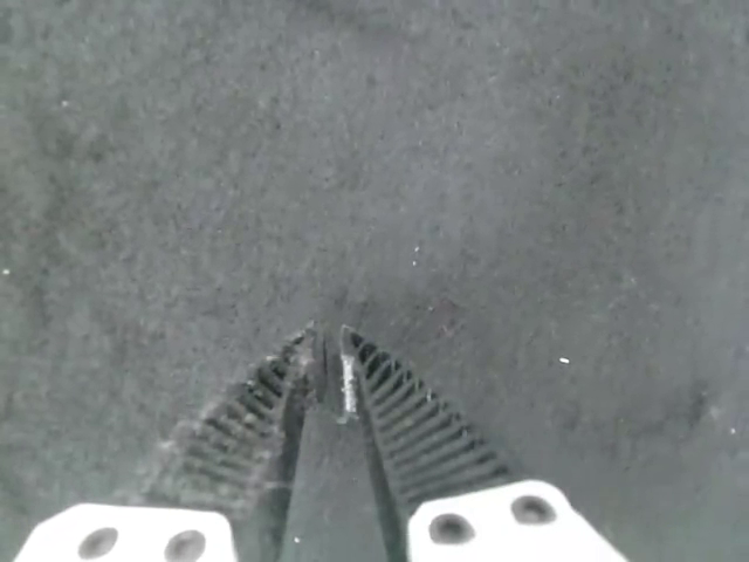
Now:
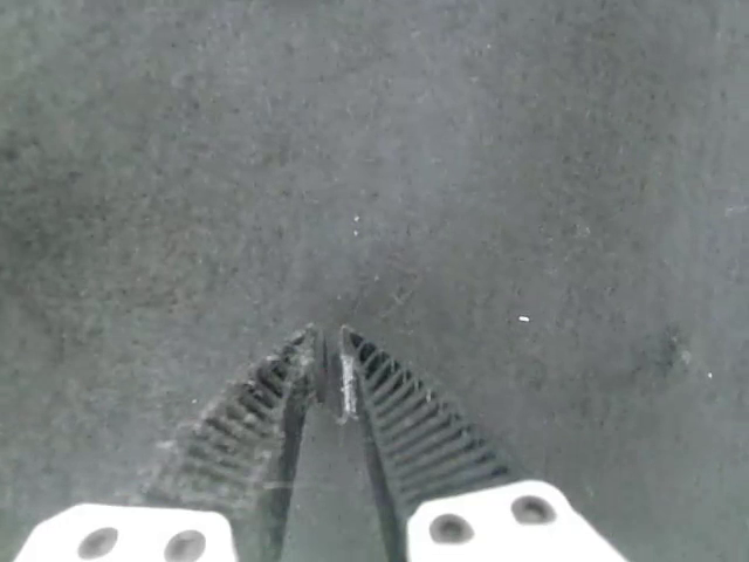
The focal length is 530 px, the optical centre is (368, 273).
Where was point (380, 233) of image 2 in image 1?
[437, 265]
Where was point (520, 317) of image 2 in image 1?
[560, 359]
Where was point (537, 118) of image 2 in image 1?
[596, 170]
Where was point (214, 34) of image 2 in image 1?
[303, 63]
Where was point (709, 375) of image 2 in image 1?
[732, 430]
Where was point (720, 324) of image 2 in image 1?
[748, 383]
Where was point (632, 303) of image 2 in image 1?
[668, 355]
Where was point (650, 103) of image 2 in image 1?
[703, 165]
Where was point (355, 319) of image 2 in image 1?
[404, 345]
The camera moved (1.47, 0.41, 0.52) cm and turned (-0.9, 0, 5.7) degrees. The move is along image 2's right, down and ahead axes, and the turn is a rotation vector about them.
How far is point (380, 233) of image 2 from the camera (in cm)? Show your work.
Match in image 1: (437, 265)
Lens distortion: small
With the camera's turn undone = (437, 265) rotated by (0.9, 0, -5.7) degrees = (435, 250)
Disparity in x = 435 − 380 = 55 px
Pixels from centre = 435 − 368 = 67 px
Depth = (focal length × move right − pixels from centre × move ahead) ÷ disparity = (530 × 1.47 − 67 × 0.52) ÷ 55 = (779.1 − 34.84) ÷ 55 = 744.26 ÷ 55 = 13.5 cm
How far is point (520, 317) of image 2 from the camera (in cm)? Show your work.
Match in image 1: (560, 359)
Lens distortion: small
With the camera's turn undone = (560, 359) rotated by (0.9, 0, -5.7) degrees = (567, 331)
Disparity in x = 567 − 520 = 47 px
Pixels from centre = 567 − 368 = 199 px
Depth = (focal length × move right − pixels from centre × move ahead) ÷ disparity = (530 × 1.47 − 199 × 0.52) ÷ 47 = (779.1 − 103.48) ÷ 47 = 675.62 ÷ 47 = 14.4 cm
